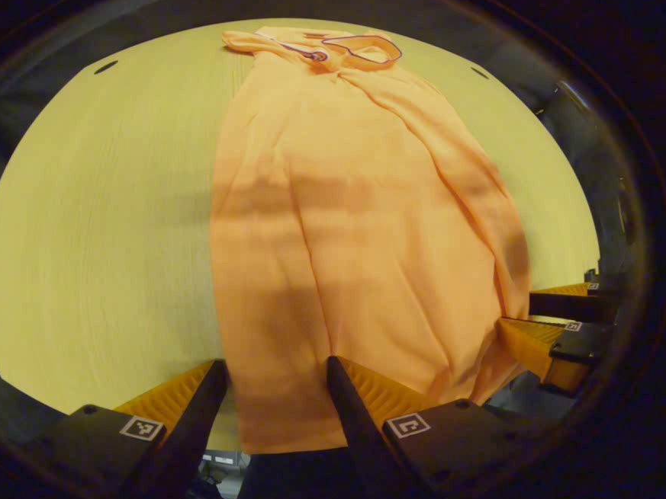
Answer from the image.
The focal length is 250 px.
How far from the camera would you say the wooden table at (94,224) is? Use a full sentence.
Relative to the camera, the wooden table at (94,224) sits at a depth of 0.115 m.
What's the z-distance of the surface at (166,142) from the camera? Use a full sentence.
The z-distance from the camera to the surface at (166,142) is 0.145 m.
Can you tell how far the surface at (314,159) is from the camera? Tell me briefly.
The surface at (314,159) sits 0.153 m from the camera.
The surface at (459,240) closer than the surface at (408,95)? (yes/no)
yes
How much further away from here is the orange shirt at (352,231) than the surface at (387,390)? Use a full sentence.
The depth of the orange shirt at (352,231) exceeds that of the surface at (387,390) by 0.050 m.
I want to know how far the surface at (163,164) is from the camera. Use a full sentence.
The surface at (163,164) lies at roughly 0.139 m from the camera.
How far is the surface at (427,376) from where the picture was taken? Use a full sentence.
The image puts the surface at (427,376) at a depth of 0.144 m.
